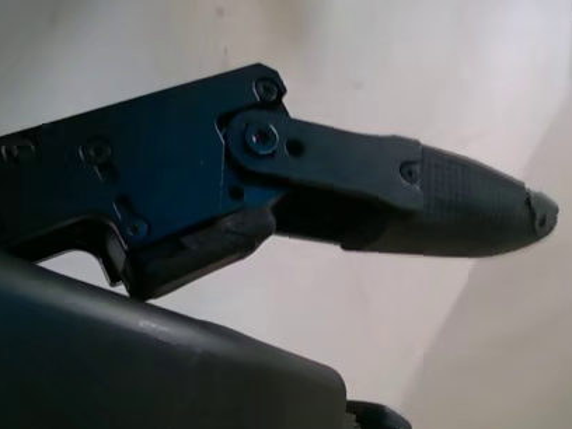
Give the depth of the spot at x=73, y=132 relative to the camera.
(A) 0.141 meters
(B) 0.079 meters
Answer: (B)
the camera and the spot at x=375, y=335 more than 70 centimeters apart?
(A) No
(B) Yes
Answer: (A)
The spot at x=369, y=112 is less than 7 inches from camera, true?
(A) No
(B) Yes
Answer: (A)
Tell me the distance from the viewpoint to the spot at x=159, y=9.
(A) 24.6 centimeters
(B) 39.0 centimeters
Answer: (A)
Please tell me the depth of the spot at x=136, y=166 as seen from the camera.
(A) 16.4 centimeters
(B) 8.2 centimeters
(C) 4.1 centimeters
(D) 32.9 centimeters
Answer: (B)
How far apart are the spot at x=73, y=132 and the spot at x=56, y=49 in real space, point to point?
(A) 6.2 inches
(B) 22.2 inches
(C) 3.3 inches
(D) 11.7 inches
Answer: (A)
